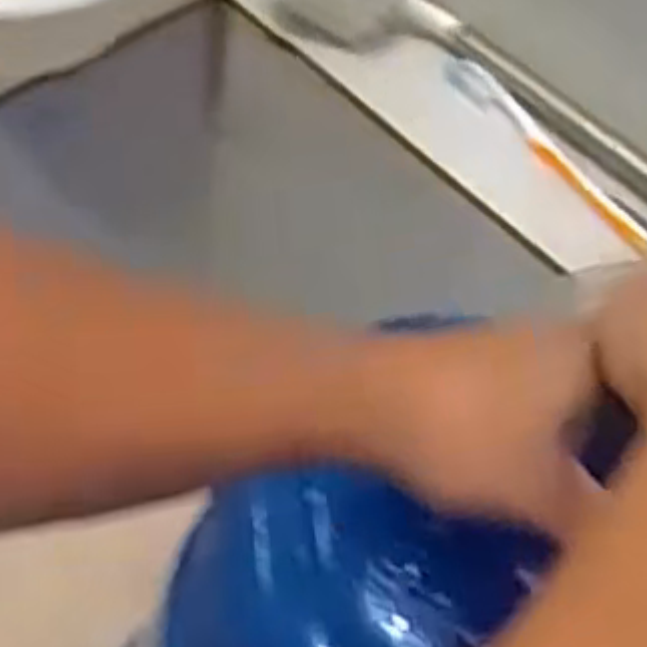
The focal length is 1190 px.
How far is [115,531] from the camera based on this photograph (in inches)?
34.73

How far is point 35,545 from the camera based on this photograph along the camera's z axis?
881 millimetres

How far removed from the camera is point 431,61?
702 millimetres

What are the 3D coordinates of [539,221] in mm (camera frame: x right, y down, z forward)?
(123, -59, 685)

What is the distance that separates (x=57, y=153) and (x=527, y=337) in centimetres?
39.5

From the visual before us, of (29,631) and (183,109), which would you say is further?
(29,631)

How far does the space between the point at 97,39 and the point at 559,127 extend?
272 mm

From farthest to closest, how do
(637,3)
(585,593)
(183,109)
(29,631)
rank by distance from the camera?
1. (29,631)
2. (183,109)
3. (637,3)
4. (585,593)

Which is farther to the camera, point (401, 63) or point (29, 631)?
point (29, 631)

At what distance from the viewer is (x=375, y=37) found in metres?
0.715

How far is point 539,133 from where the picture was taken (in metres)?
0.692

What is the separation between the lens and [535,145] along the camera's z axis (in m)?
0.686

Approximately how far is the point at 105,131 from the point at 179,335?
42.1 centimetres

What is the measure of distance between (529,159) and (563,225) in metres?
0.042

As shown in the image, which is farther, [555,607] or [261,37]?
[261,37]

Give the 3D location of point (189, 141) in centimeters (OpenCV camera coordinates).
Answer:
(-8.5, -11.6, 74.5)

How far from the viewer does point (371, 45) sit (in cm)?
71.9

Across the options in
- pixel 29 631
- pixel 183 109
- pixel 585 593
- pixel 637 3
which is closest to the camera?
pixel 585 593

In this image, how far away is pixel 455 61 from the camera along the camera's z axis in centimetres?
69.7

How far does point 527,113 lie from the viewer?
0.695 m

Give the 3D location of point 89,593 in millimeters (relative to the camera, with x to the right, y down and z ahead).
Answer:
(-174, 200, 885)

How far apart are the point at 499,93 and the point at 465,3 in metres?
0.056

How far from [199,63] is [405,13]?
12.6 centimetres
